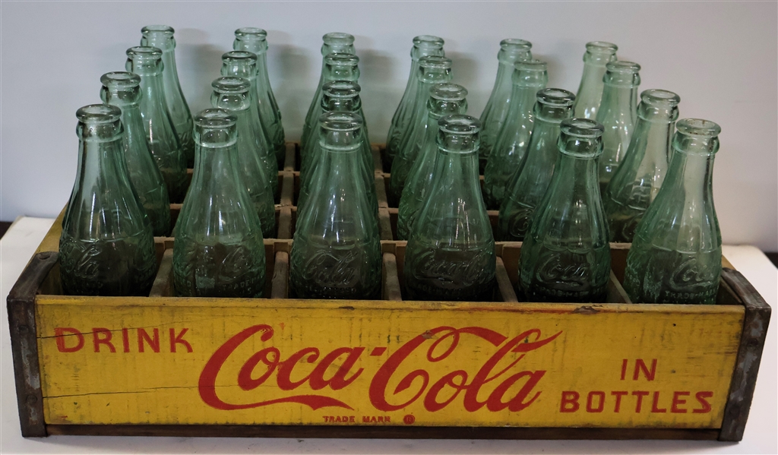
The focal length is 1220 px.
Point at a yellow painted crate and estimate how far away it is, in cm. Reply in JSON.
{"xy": [378, 356], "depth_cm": 77.2}
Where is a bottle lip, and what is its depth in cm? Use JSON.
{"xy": [698, 127], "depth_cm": 77.0}
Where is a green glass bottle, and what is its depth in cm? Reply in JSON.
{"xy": [104, 216], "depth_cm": 79.1}
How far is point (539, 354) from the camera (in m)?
0.776
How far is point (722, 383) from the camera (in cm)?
79.0
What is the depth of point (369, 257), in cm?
80.4
